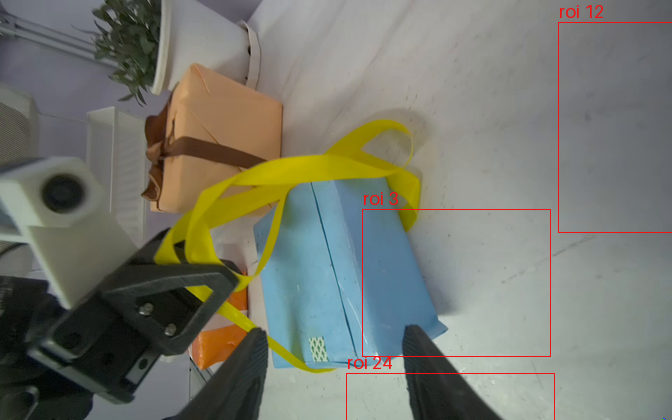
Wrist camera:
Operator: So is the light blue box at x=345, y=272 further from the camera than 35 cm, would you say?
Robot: No.
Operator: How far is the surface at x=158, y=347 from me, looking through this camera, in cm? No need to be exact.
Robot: 16
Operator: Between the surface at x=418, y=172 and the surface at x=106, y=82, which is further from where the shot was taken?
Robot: surface at x=106, y=82
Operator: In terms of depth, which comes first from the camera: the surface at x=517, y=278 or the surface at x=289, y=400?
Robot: surface at x=517, y=278
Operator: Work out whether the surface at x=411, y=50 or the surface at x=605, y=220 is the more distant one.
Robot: surface at x=411, y=50
